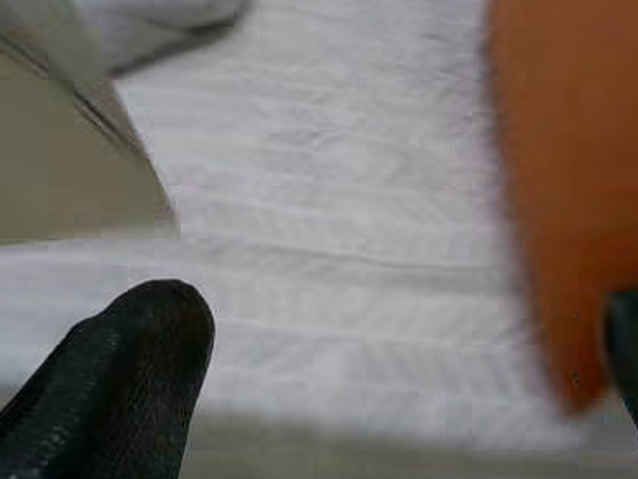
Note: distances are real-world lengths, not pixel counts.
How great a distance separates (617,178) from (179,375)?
35.7cm

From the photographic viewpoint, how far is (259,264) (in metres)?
0.477

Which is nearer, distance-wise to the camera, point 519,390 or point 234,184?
point 519,390

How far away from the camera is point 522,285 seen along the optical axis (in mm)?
474

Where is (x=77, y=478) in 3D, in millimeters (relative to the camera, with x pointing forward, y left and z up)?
(62, 22, -22)

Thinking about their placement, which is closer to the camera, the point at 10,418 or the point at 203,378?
the point at 10,418

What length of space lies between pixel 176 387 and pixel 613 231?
13.62 inches

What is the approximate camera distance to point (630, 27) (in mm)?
429

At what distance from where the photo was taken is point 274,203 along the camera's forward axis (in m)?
0.521

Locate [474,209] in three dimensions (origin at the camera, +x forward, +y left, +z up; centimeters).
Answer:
(52.7, -12.4, 2.3)

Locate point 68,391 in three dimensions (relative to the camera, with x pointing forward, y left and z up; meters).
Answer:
(0.068, 0.025, -0.015)

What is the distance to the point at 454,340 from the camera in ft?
1.462

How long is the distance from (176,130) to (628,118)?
357mm

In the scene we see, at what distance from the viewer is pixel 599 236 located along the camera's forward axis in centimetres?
38.8

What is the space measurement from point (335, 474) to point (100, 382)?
0.404 meters

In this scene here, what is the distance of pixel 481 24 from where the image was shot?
0.765 meters

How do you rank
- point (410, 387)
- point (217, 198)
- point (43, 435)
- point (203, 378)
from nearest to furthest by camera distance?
point (43, 435) < point (203, 378) < point (410, 387) < point (217, 198)

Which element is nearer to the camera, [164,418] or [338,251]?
[164,418]

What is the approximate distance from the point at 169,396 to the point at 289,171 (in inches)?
18.33

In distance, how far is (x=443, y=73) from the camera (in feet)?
2.231

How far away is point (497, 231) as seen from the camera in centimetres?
51.1

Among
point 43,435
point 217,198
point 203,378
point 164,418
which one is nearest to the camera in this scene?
point 43,435

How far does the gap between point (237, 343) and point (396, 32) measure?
0.444 metres
